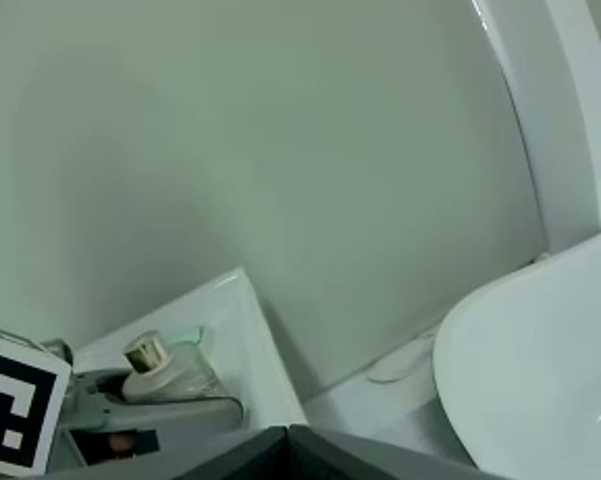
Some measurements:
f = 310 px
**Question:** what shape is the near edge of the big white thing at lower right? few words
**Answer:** smoothly curved, rounded

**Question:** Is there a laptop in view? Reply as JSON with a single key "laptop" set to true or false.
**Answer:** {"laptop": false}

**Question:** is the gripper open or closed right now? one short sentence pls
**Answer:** The gripper looks closed, with its dark tips meeting at the bottom of the frame.

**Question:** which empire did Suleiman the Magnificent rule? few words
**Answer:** the Ottoman Empire

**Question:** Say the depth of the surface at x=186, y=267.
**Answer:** 24 inches

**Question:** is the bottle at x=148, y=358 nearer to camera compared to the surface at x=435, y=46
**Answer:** Yes

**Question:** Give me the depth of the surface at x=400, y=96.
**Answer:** 26 inches

